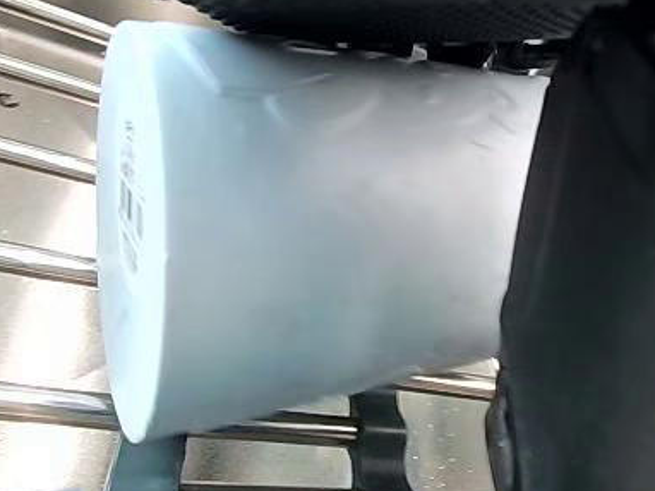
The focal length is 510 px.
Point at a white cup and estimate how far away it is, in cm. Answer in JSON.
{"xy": [294, 227], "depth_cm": 7.4}
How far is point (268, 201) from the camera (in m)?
0.072
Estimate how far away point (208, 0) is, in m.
0.068
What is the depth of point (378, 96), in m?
0.083
